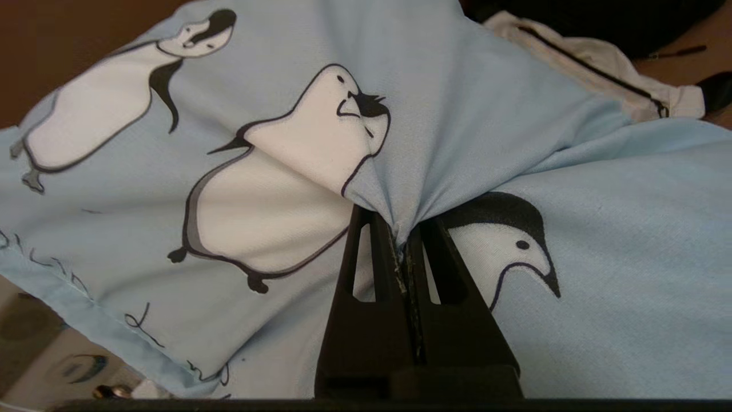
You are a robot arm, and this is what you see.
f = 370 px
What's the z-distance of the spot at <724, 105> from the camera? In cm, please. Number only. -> 50.7
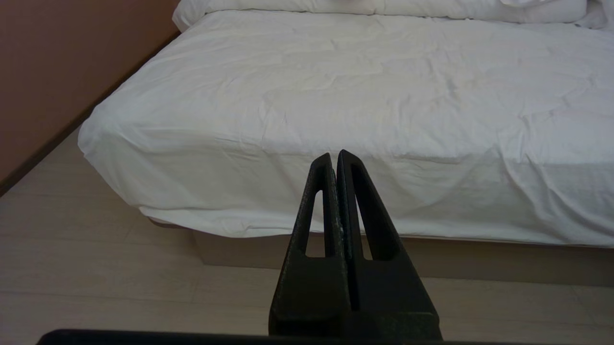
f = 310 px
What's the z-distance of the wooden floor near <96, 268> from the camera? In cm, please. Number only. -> 102.3
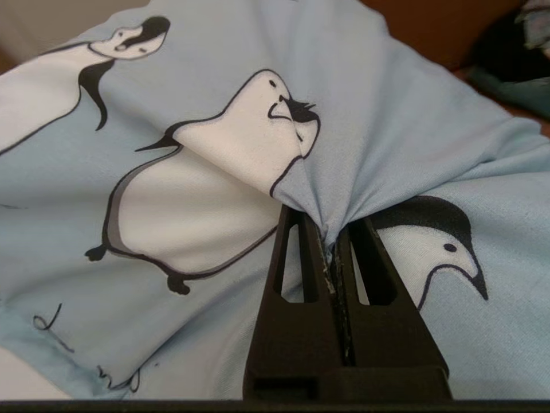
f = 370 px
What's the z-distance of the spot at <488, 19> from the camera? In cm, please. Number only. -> 73.2
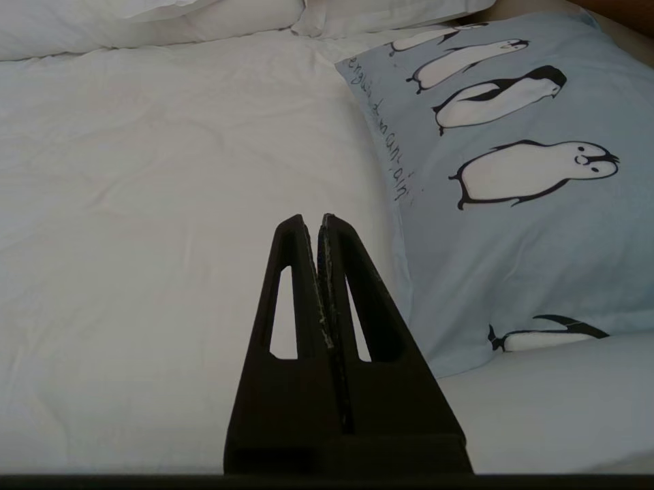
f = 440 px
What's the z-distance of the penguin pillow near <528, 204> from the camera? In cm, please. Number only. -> 35.6
